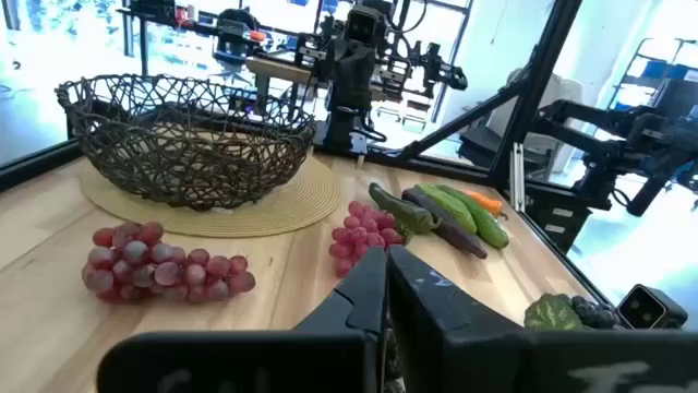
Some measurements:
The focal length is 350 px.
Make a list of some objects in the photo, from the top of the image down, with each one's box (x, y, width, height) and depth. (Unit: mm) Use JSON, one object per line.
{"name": "round woven placemat", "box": [80, 157, 260, 81], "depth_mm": 548}
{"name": "green cucumber", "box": [369, 183, 72, 52], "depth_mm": 497}
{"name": "green cucumber", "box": [437, 184, 72, 65], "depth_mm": 529}
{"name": "green cucumber", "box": [417, 184, 61, 50], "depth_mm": 542}
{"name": "purple eggplant", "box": [401, 188, 87, 71], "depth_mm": 490}
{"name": "orange carrot", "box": [466, 191, 37, 26], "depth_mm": 616}
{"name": "red grape bunch", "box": [329, 201, 76, 77], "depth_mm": 401}
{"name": "red grape bunch", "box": [82, 223, 173, 79], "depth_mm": 278}
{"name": "dark grape bunch", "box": [565, 295, 58, 35], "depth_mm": 324}

